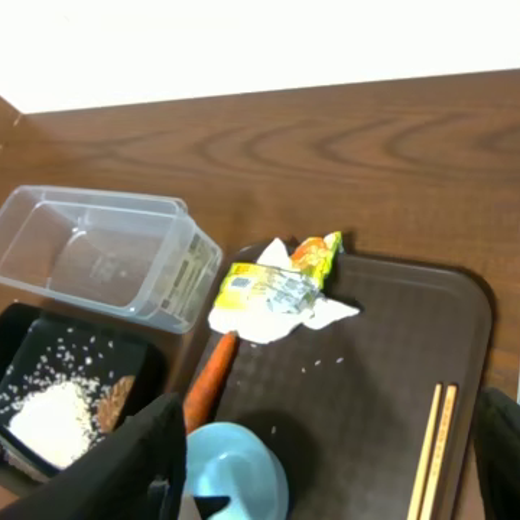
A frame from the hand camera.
Q: To fix the centring error on the wooden chopstick near column 436, row 397, should the camera be rotated right or left?
A: right
Q: If the image were mirrored left-to-right, which side would the carrot near column 208, row 383 be on relative to the wooden chopstick near column 436, row 397, left or right?
A: right
